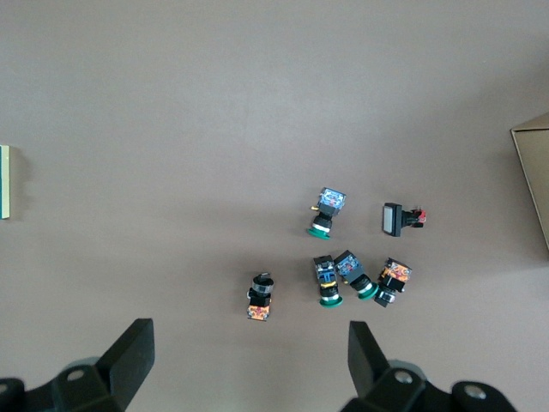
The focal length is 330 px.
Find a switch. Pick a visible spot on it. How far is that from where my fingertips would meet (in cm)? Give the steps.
Where the fingertips would meet: at (254, 328), depth ~ 16.4 cm
Switch: at (4, 182), depth ~ 53.1 cm
Ahead = object depth - fingertip depth = 53.1 - 16.4 = 36.7 cm
Right of the fingertips ~ -42.8 cm
Down from the fingertips ~ -10.0 cm
Distance = sqrt(ahead**2 + right**2 + down**2) = sqrt(36.7**2 + (-42.8)**2 + (-10.0)**2) = 57.3 cm
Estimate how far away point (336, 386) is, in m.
0.59
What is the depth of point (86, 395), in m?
0.10
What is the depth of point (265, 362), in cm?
58.5
